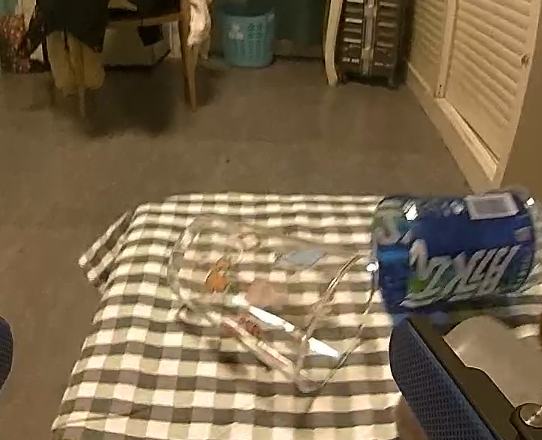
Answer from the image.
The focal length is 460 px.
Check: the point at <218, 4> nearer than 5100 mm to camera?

yes

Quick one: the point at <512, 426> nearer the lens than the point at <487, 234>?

yes

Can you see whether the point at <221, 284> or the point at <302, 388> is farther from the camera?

It would be the point at <221, 284>.

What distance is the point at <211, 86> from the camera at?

I'd say 2082 mm.

